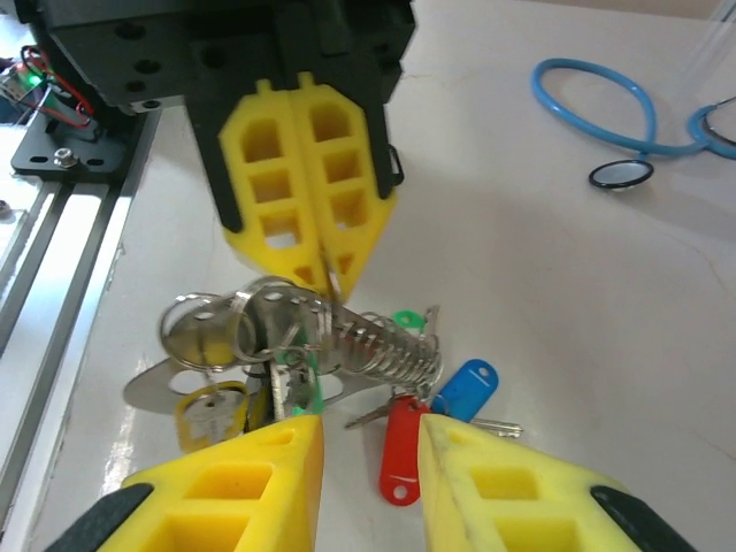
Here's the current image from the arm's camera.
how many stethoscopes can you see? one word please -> one
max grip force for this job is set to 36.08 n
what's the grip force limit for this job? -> 36.08 n
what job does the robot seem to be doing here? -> handling a bunch of keys
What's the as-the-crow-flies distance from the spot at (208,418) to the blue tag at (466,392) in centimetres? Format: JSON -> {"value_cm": 14.1}
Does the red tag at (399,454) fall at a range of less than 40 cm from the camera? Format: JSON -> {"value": true}
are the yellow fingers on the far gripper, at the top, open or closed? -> closed together
